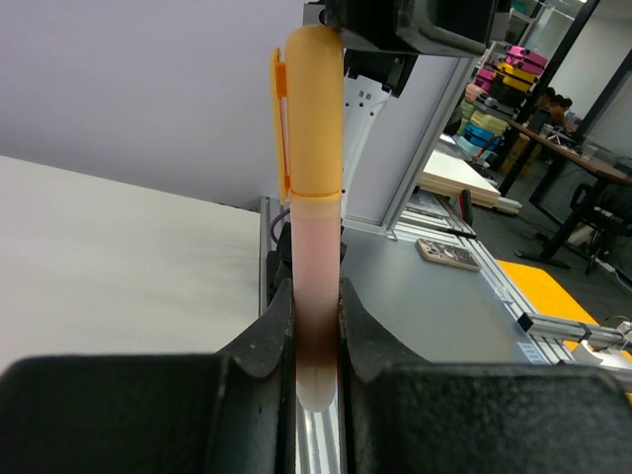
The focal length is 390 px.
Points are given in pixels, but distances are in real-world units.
How far from the spot at pixel (488, 120) is the spot at pixel (472, 234)? Round it. 3.73m
farther from camera: the spot at pixel (472, 234) or the spot at pixel (125, 75)? the spot at pixel (472, 234)
Are the camera and the spot at pixel (488, 120) separated by more than 2m? (yes/no) yes
